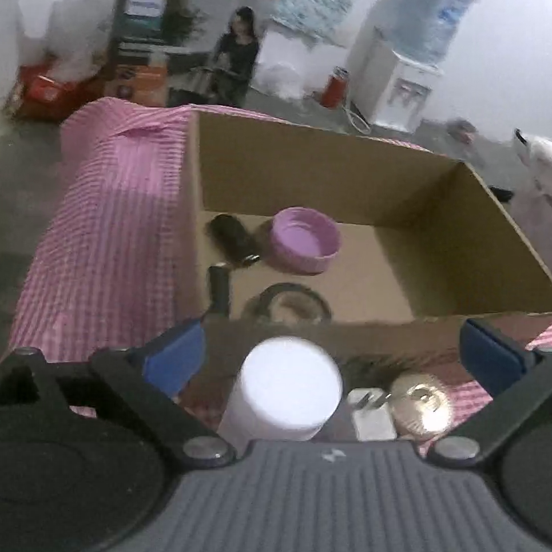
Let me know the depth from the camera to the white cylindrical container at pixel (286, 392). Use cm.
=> roughly 20.5 centimeters
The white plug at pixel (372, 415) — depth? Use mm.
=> roughly 278 millimeters
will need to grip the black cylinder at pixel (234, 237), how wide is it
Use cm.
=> roughly 3.5 centimeters
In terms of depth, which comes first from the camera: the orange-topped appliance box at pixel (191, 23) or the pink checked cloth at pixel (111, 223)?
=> the pink checked cloth
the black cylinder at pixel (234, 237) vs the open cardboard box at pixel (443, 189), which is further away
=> the open cardboard box
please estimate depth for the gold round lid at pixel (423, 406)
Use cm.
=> roughly 30.0 centimeters
